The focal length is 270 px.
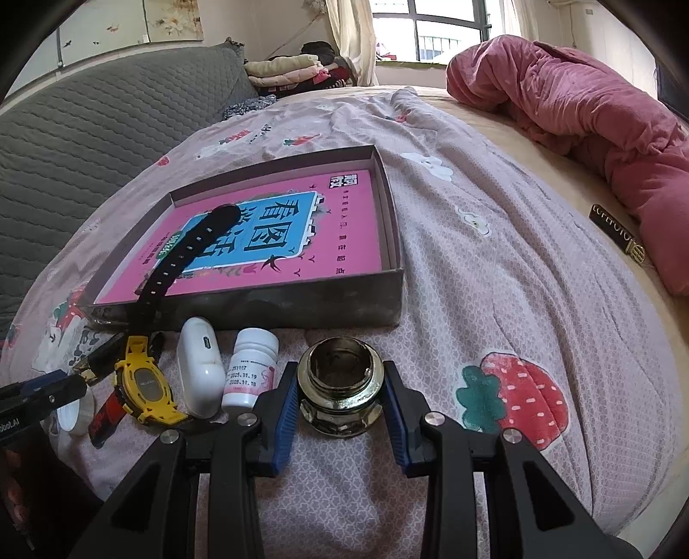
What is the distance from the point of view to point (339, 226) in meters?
0.207

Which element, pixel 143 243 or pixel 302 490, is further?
pixel 143 243

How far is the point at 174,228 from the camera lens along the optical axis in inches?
10.79

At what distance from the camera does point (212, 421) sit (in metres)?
0.123

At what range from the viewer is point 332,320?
14.8 cm

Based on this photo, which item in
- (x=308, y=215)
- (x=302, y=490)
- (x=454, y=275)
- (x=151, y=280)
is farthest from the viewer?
(x=308, y=215)

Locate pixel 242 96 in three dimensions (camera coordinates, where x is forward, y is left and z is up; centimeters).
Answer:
(118.9, 61.9, 127.3)

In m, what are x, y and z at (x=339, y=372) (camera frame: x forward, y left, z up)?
(0.113, 0.001, -0.031)

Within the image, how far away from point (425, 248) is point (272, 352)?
12.4cm

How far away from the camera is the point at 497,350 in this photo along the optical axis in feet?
0.404

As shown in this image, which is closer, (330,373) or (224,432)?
(224,432)

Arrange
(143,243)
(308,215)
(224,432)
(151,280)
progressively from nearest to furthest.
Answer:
1. (224,432)
2. (151,280)
3. (308,215)
4. (143,243)

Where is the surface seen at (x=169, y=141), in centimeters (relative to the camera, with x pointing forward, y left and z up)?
(74.2, 69.3, 64.0)

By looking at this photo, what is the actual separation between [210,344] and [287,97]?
1.766 meters

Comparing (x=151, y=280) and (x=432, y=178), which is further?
(x=432, y=178)

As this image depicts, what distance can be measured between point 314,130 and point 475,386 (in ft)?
1.799

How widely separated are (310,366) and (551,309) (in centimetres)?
15.8

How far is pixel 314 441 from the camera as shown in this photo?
0.112 metres

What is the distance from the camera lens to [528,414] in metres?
0.100

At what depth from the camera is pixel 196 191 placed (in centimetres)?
30.9

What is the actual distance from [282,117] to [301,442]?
0.792 m

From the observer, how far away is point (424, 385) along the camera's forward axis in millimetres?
121

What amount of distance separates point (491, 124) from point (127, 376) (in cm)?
82.9
